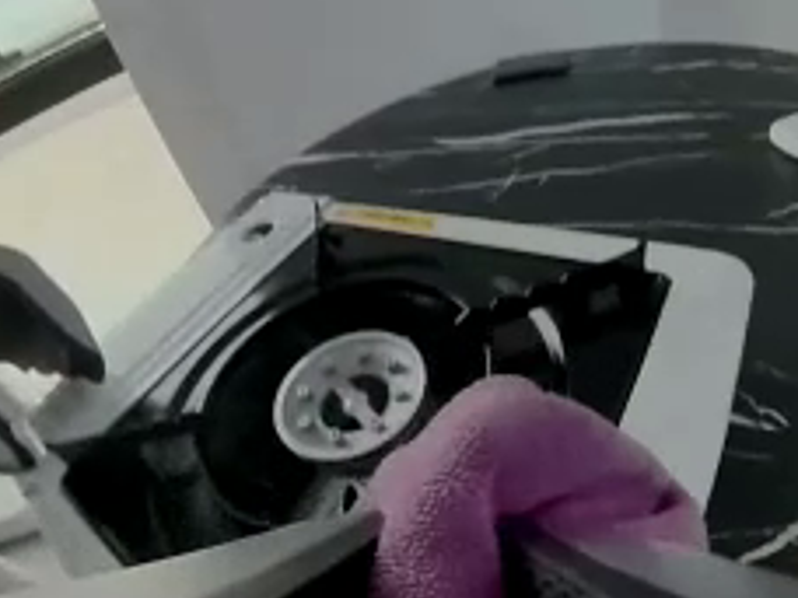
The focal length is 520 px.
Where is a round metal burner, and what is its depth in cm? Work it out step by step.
Position in the image: (348, 400)
Opposite edges: (274, 426), (426, 365)
Size in the image = √((426 − 274)² + (426 − 365)²) = 164 px
Actual size ≈ 6.9 cm
Depth = focal length × actual size ÷ size in the image = 520 × 6.9 ÷ 164 = 21.9 cm
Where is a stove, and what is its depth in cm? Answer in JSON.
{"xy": [316, 330], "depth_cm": 25.0}
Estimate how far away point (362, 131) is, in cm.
66.3
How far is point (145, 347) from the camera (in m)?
0.27
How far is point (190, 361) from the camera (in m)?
0.26
